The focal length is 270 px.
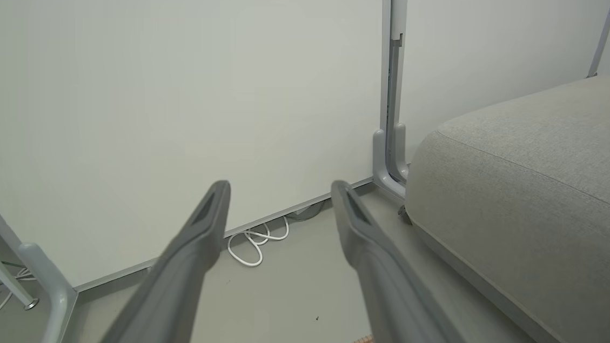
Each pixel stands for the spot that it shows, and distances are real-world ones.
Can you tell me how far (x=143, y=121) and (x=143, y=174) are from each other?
12.6cm

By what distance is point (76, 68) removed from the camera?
453mm

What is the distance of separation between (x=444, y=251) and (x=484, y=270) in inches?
3.98

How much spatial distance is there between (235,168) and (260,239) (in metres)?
0.260

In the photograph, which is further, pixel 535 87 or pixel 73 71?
pixel 535 87

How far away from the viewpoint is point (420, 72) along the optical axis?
80.2 centimetres

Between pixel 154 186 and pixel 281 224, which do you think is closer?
pixel 154 186

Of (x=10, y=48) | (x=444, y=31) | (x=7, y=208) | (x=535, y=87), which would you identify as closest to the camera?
(x=10, y=48)

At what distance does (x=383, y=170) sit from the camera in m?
0.902

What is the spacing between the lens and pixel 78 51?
444 millimetres

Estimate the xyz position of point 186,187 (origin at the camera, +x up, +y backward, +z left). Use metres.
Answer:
(-0.039, -0.643, 0.296)

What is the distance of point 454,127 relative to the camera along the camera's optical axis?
55.0 cm

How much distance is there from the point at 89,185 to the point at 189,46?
1.227 feet

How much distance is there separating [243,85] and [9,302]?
0.960 metres

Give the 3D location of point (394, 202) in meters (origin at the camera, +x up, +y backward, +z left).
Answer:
(-0.104, -0.892, -0.295)

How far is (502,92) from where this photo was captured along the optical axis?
1.003 m

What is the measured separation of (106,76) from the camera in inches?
18.86

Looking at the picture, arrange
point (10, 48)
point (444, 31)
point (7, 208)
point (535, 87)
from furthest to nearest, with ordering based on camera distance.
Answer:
1. point (535, 87)
2. point (444, 31)
3. point (7, 208)
4. point (10, 48)

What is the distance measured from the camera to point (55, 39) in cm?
42.2

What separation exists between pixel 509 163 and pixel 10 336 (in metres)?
1.194

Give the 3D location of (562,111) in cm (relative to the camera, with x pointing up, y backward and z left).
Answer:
(11.2, -49.1, -47.4)

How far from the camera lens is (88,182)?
21.32 inches
